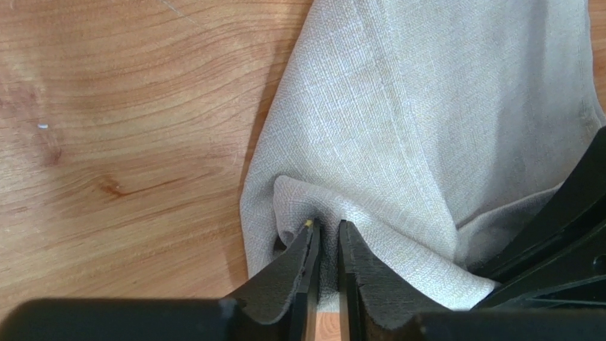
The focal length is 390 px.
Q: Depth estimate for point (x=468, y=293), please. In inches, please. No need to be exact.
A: Roughly 7 inches.
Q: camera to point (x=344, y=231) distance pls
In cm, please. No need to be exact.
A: Roughly 13 centimetres from the viewpoint.
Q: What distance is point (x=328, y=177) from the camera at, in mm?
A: Estimated at 166 millimetres.
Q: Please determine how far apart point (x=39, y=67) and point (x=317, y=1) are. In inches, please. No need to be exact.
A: roughly 4 inches
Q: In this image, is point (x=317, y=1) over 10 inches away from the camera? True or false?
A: false
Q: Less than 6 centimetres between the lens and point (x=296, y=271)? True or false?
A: false
